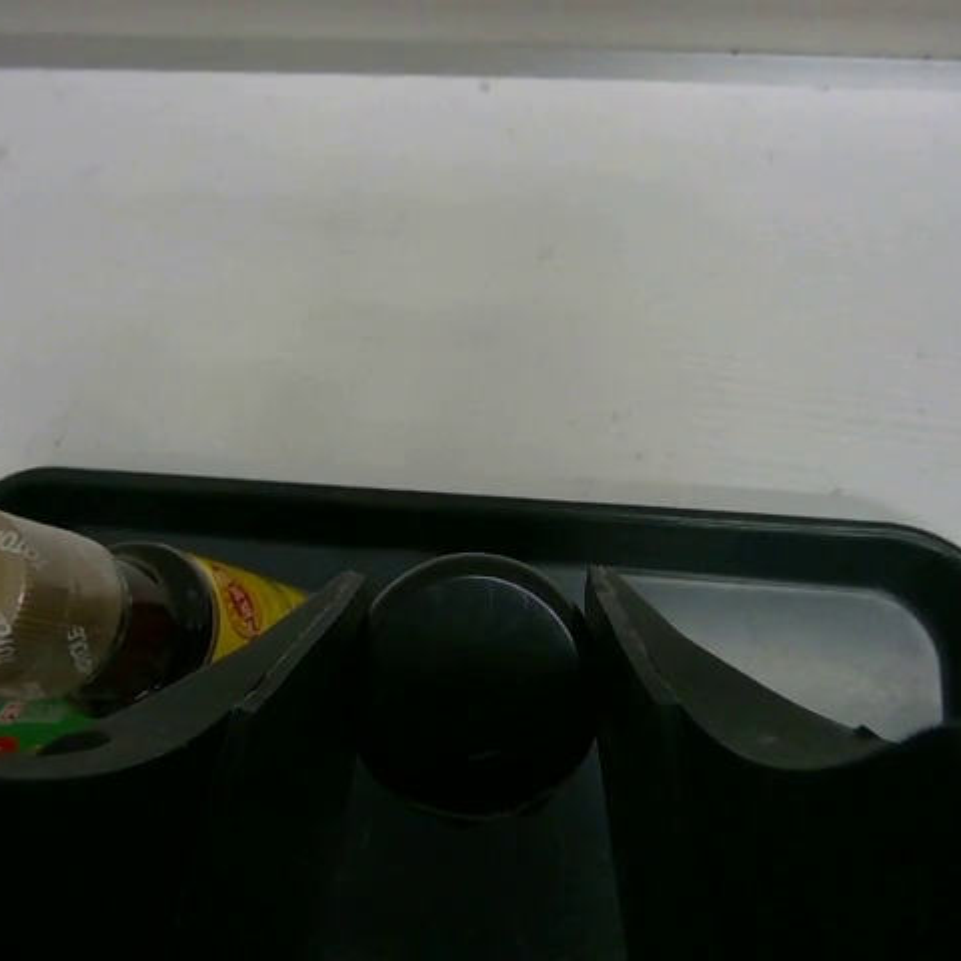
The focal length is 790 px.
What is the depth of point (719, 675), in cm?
9.2
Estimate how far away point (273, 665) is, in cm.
9.7
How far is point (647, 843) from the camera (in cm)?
8.6
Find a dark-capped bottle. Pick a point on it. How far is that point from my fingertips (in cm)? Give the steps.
Where the fingertips would meet: pixel (477, 589), depth ~ 14.9 cm
Dark-capped bottle: pixel (471, 691), depth ~ 11.6 cm
Forward = object depth - fingertip depth = 11.6 - 14.9 = -3.3 cm
Right of the fingertips ~ 0.0 cm
Down from the fingertips ~ 1.1 cm
Distance = sqrt(forward**2 + right**2 + down**2) = sqrt((-3.3)**2 + 0.0**2 + 1.1**2) = 3.5 cm
